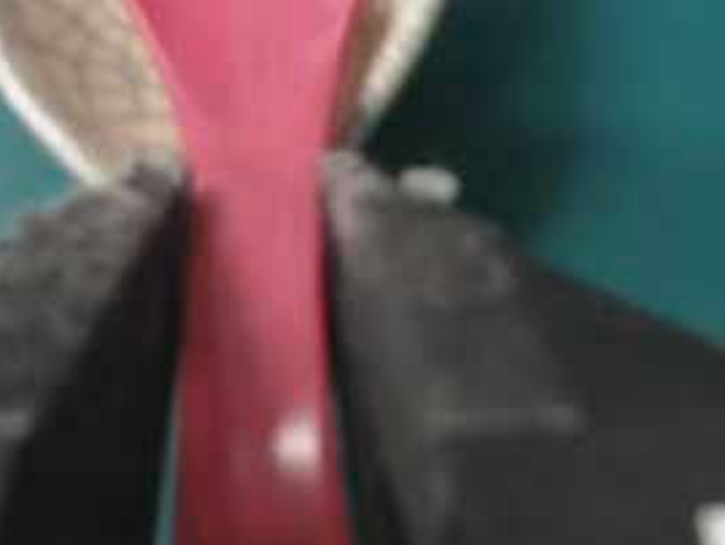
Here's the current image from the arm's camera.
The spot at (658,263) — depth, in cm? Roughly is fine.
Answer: 21 cm.
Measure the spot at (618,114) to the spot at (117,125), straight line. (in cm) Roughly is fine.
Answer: 6 cm.
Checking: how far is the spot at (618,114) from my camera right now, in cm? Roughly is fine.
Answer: 22 cm.
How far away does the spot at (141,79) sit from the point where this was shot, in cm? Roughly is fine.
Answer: 20 cm.
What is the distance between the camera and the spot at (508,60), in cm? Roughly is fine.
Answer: 22 cm.
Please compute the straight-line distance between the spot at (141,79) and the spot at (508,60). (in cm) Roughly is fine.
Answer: 5 cm.
